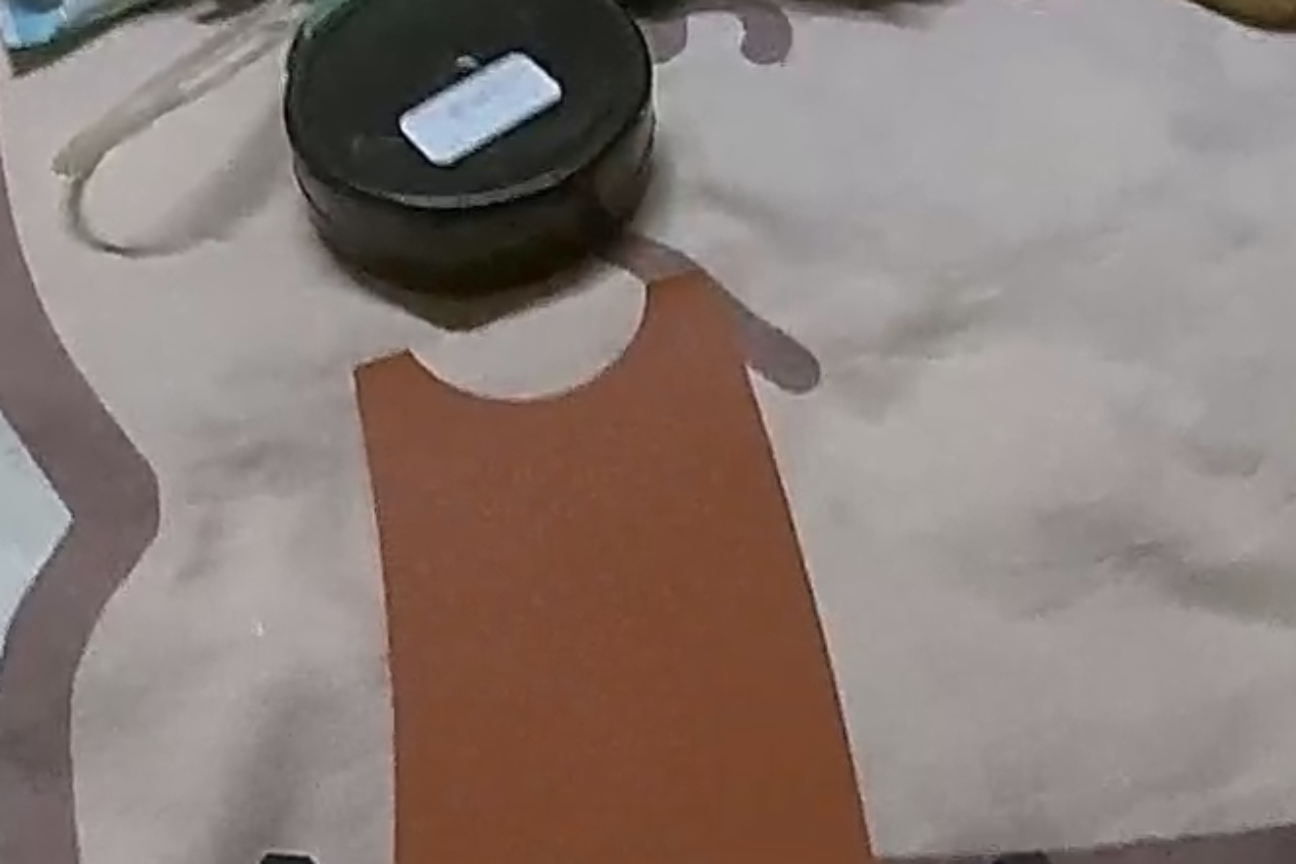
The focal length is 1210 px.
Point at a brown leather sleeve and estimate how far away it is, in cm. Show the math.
Pixel: (628, 780)
Endpoints: (393, 793), (857, 778)
Apparent span = √((857 − 393)² + (793 − 778)²) = 464 px
Actual span ≈ 4.4 cm
Distance = focal length × actual span / apparent span = 1210 × 4.4 / 464 = 11.5 cm
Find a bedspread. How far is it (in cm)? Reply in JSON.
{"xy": [1147, 604], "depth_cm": 13.2}
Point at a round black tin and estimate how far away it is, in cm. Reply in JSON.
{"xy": [471, 138], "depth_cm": 13.9}
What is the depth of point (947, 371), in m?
0.143
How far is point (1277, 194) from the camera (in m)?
0.159
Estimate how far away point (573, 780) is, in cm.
11.2
